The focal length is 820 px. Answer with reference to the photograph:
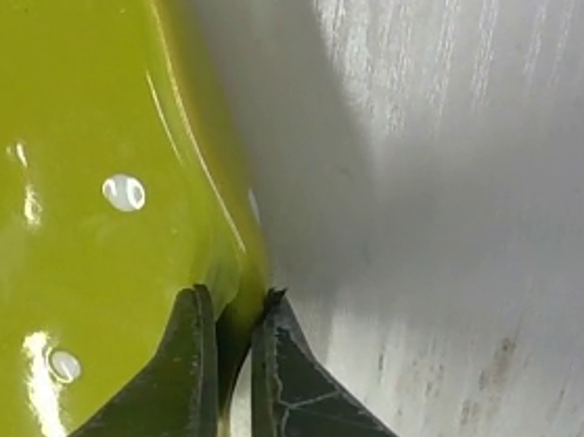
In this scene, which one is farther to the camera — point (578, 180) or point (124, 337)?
point (124, 337)

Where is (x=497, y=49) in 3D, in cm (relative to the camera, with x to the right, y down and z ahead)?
(3.0, -2.5, 12.2)

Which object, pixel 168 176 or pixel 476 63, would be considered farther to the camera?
pixel 168 176

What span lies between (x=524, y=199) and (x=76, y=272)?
8.8cm

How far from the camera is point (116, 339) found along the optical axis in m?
0.167

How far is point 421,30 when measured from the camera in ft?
0.410

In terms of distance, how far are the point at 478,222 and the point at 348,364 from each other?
0.040 meters

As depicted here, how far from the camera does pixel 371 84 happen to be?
132 mm

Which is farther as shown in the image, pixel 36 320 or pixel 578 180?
pixel 36 320

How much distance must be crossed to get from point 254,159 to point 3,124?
5.0 cm

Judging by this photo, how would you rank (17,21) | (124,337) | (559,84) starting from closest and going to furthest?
(559,84)
(17,21)
(124,337)

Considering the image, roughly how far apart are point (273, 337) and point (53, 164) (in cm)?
6.3

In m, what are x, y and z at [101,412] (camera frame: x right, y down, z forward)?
(-0.021, 0.021, 0.089)

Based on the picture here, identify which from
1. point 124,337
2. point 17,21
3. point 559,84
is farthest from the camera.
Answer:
point 124,337

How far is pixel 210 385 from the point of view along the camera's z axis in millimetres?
101

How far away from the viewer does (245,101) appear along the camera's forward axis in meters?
0.142

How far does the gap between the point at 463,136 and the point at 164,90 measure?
4.9cm

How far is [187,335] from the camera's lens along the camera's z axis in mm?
116

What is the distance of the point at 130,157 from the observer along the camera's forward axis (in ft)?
0.479

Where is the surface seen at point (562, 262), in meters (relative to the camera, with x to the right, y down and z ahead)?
(0.043, 0.007, 0.132)

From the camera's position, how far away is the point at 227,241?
0.141 meters

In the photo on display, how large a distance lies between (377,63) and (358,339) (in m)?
0.053

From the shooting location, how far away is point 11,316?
7.00 inches
